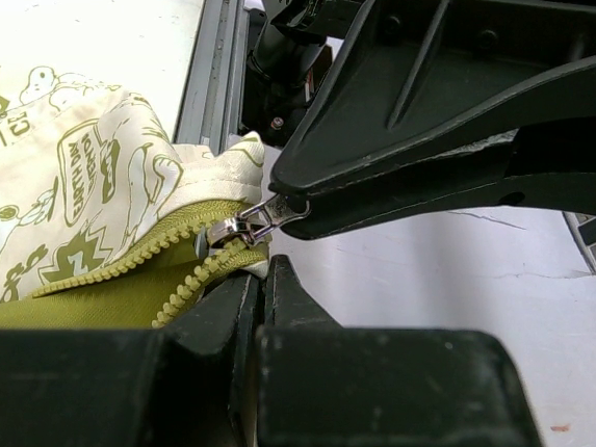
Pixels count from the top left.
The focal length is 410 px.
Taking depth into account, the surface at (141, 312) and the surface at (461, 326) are 13.2 in apart.
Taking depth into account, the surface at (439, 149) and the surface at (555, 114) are 1.3 in apart.
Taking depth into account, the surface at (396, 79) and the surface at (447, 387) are 4.5 in apart.
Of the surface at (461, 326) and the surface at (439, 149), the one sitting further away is the surface at (461, 326).
